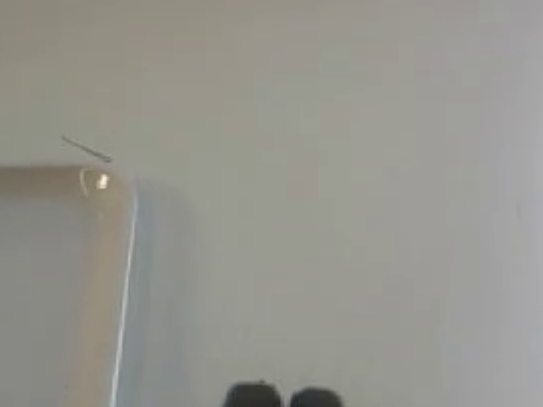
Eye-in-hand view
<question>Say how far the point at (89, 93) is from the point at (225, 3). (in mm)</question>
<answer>About 138 mm</answer>
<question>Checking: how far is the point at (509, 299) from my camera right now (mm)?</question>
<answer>About 386 mm</answer>
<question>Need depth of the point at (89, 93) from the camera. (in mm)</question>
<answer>About 525 mm</answer>
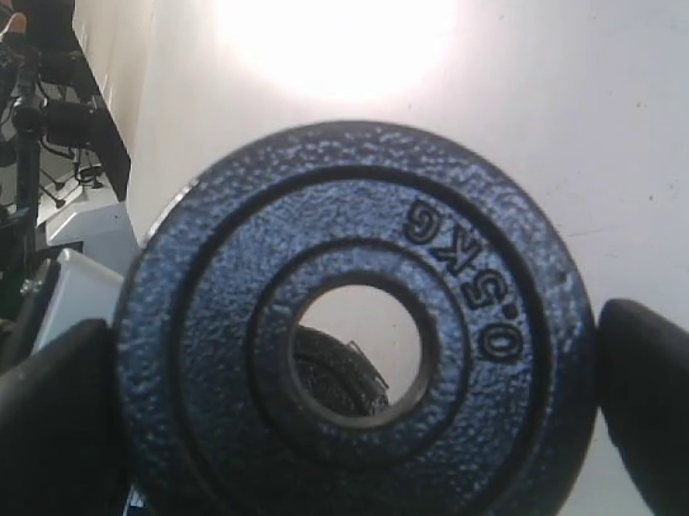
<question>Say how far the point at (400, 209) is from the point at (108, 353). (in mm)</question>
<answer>About 49 mm</answer>
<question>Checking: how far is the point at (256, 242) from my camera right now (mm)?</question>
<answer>About 94 mm</answer>
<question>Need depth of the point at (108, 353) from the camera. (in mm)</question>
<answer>About 94 mm</answer>
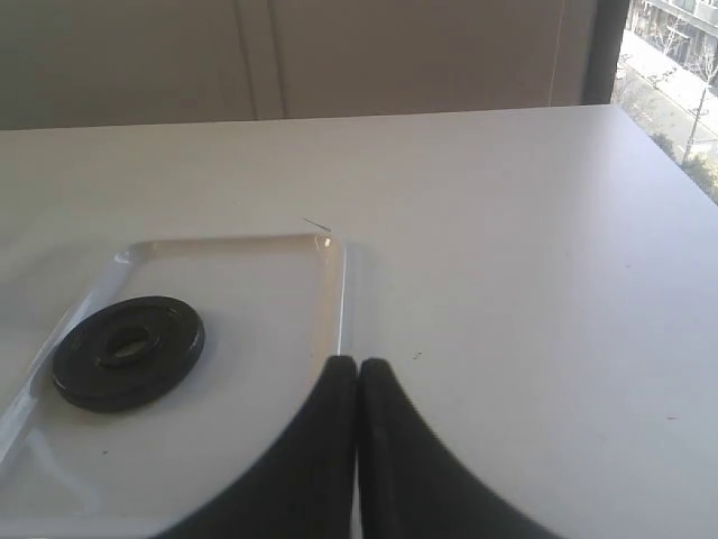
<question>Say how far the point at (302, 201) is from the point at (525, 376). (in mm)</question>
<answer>About 273 mm</answer>
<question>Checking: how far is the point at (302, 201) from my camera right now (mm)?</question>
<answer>About 519 mm</answer>
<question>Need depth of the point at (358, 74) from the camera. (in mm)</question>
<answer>About 826 mm</answer>
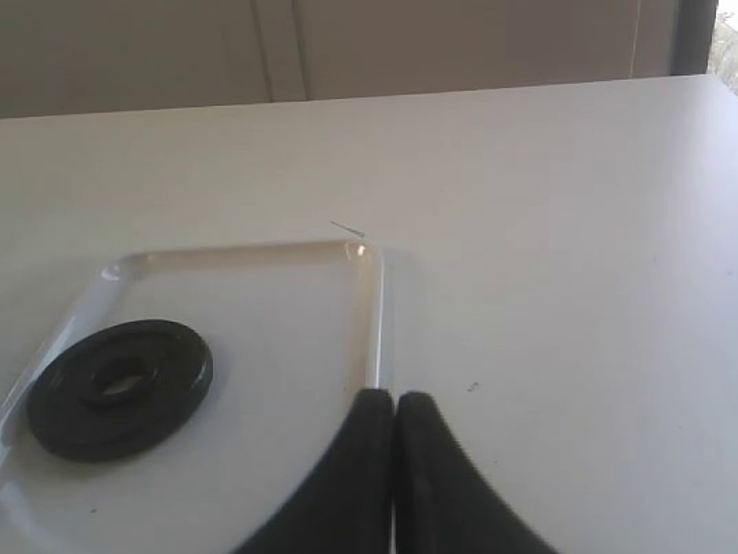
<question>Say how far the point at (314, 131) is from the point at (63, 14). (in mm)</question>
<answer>About 427 mm</answer>
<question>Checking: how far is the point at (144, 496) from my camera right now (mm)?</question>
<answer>About 318 mm</answer>
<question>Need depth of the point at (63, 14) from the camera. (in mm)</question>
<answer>About 841 mm</answer>
